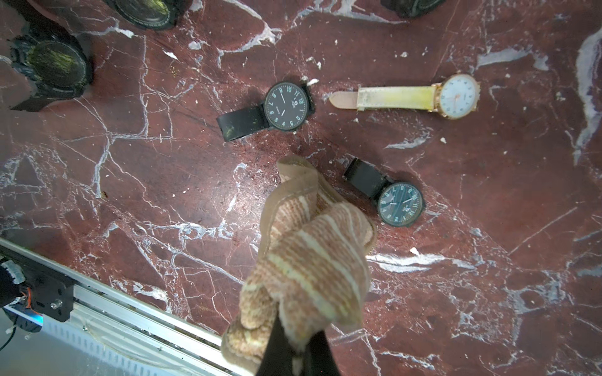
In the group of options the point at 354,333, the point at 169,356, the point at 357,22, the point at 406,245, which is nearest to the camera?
the point at 357,22

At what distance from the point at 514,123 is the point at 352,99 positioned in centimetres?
13.1

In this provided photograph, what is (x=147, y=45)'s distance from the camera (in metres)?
0.212

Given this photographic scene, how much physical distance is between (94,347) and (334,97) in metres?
0.478

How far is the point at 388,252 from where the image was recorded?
0.214 m

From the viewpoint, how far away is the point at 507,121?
17.2cm

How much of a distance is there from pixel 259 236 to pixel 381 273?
13.4cm

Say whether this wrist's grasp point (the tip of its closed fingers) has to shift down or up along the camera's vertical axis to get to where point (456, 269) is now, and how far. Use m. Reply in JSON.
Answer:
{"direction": "down", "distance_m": 0.026}

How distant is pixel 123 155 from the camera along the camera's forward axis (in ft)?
0.805

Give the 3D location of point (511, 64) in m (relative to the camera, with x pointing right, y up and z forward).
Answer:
(0.167, 0.087, 0.163)

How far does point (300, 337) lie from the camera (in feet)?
0.224

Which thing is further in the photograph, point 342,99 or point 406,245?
point 406,245

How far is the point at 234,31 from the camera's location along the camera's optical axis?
194 mm

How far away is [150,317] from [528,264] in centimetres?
44.2

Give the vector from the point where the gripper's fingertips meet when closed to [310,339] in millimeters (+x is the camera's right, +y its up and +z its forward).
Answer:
(4, 4, -26)

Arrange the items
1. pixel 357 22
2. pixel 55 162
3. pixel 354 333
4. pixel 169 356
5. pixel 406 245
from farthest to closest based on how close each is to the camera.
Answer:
1. pixel 169 356
2. pixel 55 162
3. pixel 354 333
4. pixel 406 245
5. pixel 357 22

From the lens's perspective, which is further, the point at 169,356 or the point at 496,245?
the point at 169,356

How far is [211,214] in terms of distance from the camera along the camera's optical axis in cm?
24.1

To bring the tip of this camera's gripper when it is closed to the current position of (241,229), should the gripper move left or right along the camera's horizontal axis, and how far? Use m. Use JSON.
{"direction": "left", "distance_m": 0.061}

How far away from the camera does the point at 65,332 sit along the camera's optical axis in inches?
12.93

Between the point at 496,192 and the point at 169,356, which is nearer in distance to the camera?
the point at 496,192

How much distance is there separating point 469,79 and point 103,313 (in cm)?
51.1

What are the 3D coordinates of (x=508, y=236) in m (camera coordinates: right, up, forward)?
(0.192, -0.043, 0.191)

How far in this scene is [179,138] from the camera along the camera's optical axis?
0.228 meters

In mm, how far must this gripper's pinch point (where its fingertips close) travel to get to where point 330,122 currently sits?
150

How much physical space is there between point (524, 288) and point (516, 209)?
7.4cm

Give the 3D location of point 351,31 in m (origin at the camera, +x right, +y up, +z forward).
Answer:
(0.047, 0.121, 0.178)
